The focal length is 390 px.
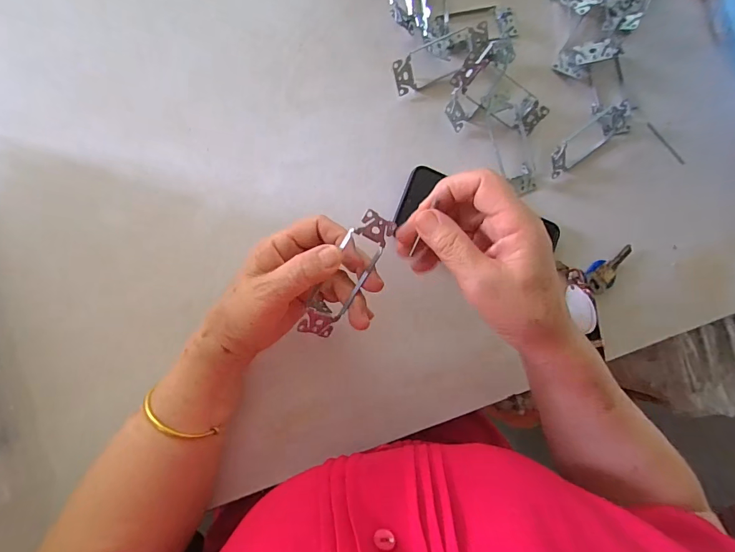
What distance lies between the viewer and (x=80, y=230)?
0.357 m

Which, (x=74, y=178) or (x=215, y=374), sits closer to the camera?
(x=215, y=374)

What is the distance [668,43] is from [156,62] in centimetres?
55.8

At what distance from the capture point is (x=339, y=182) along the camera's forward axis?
393 mm

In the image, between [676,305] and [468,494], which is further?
[676,305]

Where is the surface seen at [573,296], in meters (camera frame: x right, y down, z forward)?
(0.215, 0.021, 0.419)

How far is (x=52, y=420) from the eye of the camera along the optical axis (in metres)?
0.340

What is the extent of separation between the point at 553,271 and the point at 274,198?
0.254 m

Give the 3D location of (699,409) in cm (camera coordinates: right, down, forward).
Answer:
(62.3, 25.2, 76.4)

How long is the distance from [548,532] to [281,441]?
0.235 metres

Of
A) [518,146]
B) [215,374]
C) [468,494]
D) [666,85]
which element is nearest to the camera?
[468,494]

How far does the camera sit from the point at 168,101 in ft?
1.220

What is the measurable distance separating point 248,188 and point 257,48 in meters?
0.143

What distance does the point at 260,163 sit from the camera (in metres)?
0.383

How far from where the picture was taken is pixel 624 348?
17.41 inches

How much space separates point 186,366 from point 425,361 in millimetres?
220

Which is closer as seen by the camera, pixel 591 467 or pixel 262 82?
pixel 591 467

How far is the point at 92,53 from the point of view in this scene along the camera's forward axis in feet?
1.201

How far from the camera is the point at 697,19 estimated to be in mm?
457

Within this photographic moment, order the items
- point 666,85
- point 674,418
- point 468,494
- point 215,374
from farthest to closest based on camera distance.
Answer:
point 674,418 → point 666,85 → point 215,374 → point 468,494

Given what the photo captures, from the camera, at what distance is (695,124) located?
0.468m

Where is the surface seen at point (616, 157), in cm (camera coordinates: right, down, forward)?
(27.6, -13.2, 44.6)

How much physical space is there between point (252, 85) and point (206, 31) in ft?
0.229
